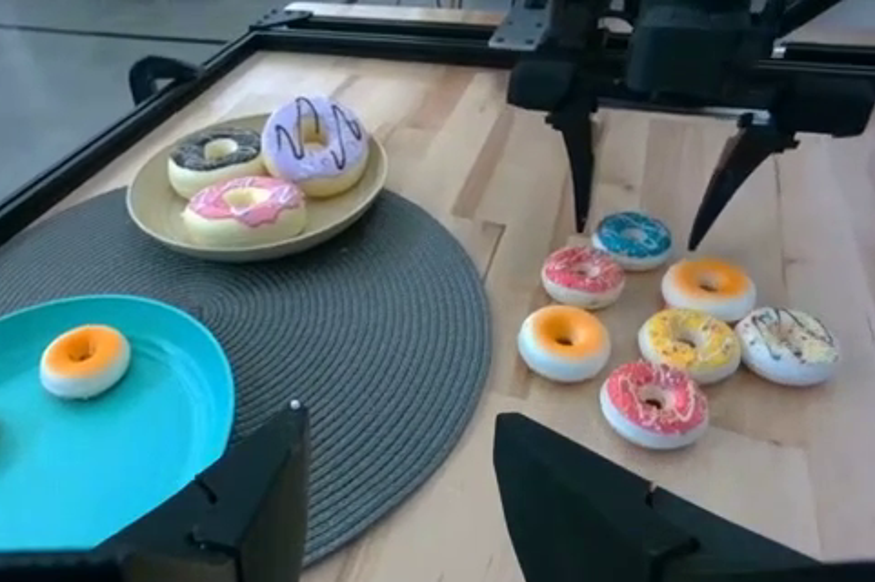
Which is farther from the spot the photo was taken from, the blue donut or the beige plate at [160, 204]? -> The beige plate
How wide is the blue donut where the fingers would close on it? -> 4.9 centimetres
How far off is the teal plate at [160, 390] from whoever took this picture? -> 32.8 centimetres
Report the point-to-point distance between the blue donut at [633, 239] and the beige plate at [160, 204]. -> 33.9 centimetres
